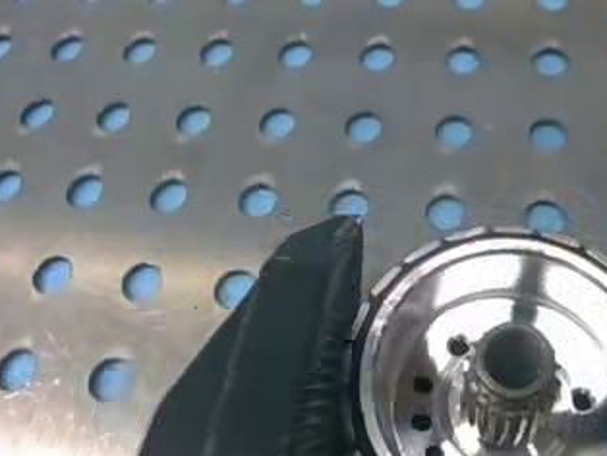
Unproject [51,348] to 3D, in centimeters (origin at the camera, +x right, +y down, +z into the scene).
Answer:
(-4.1, 2.0, 13.5)

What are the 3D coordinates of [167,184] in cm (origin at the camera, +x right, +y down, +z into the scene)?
(-2.5, -0.8, 14.6)

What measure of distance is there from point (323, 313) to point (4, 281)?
3.27 inches

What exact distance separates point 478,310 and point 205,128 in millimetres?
76

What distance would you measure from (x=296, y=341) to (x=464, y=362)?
0.99 inches

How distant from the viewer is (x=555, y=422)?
0.083 metres

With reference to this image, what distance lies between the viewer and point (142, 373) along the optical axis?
129 mm

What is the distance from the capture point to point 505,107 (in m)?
0.140

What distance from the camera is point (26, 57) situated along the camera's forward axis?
0.167m

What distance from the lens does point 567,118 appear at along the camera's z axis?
0.136m

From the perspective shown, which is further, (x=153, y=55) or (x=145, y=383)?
(x=153, y=55)

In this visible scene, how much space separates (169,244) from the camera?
0.458 ft

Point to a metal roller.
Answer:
(513, 412)

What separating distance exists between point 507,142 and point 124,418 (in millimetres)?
80

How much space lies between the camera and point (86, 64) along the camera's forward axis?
0.534 ft

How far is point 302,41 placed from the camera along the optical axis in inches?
6.14

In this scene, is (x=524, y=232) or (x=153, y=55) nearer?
(x=524, y=232)

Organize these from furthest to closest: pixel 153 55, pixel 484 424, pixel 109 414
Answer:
pixel 153 55 > pixel 109 414 > pixel 484 424
